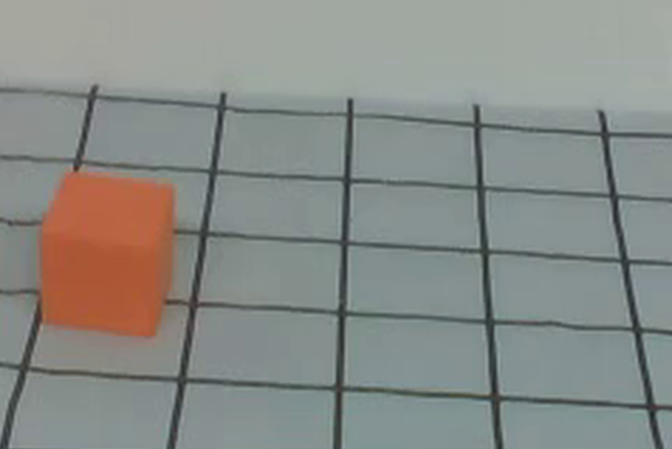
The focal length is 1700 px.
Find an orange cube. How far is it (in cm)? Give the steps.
Location: (111, 227)
Edge pixels: (96, 329), (115, 175)
Size in the image = √((115 - 96)² + (329 - 175)²) = 155 px
True size ≈ 5.0 cm
Depth = focal length · true size / size in the image = 1700 · 5.0 / 155 = 54.8 cm
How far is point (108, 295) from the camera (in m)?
0.542
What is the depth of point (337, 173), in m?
0.633
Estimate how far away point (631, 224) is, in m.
0.620
